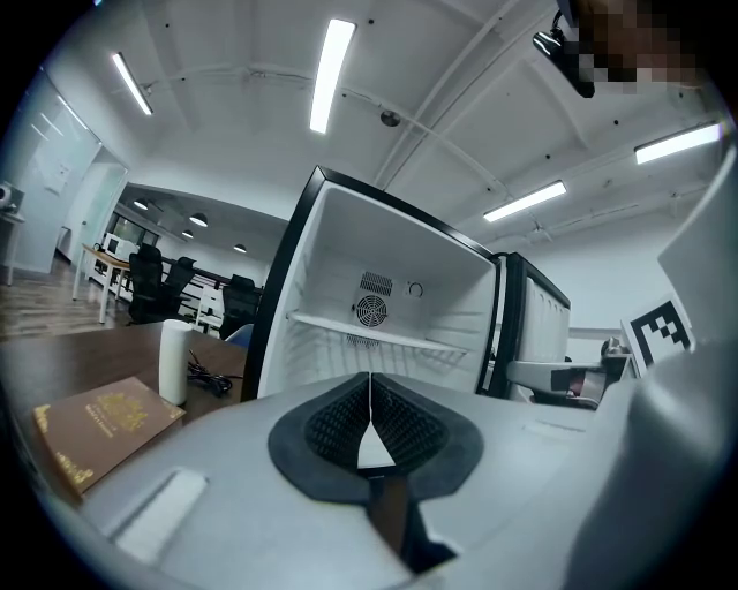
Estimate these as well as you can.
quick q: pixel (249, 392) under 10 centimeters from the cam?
no
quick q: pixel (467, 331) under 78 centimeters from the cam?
yes
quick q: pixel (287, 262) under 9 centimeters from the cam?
no
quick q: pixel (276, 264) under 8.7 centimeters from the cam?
no
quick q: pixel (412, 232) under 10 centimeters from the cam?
no
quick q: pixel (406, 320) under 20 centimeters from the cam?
no
